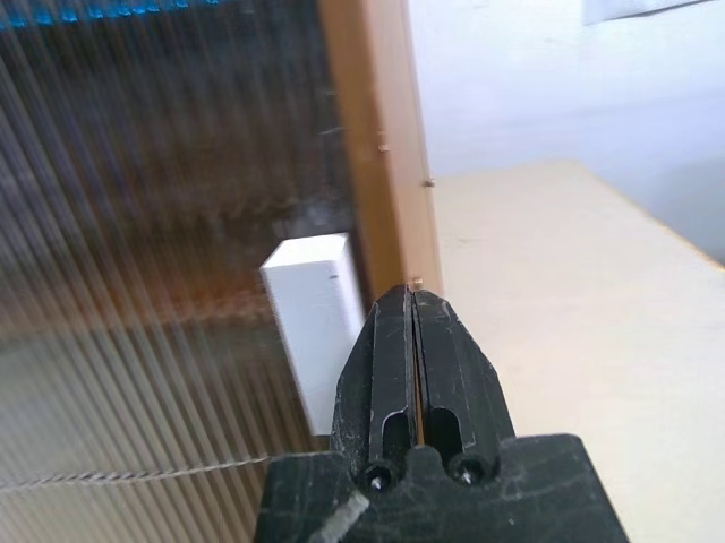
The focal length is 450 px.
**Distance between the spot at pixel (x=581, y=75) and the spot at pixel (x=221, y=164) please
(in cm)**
85.3

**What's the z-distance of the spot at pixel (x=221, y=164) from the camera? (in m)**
0.118

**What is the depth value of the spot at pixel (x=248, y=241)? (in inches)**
4.7

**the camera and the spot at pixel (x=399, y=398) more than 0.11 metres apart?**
no

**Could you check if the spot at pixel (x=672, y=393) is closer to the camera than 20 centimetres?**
no

